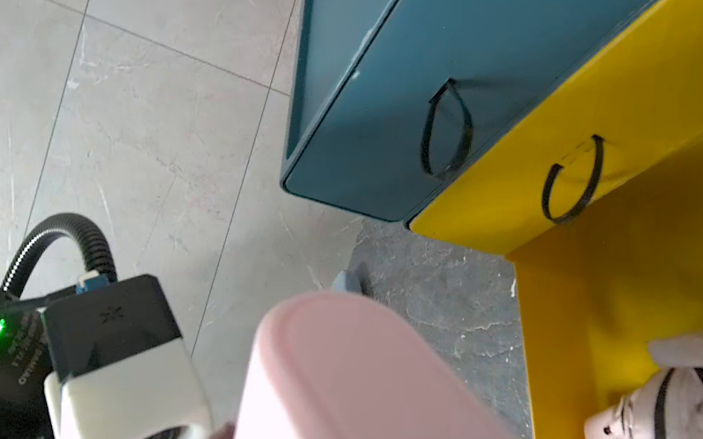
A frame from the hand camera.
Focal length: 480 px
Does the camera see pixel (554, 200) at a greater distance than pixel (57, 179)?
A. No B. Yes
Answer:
A
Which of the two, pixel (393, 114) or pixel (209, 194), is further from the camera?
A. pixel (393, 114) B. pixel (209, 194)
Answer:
B
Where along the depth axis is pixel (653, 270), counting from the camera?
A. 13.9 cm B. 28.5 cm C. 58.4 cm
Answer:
B
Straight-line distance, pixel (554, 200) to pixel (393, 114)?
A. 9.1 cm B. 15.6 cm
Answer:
A
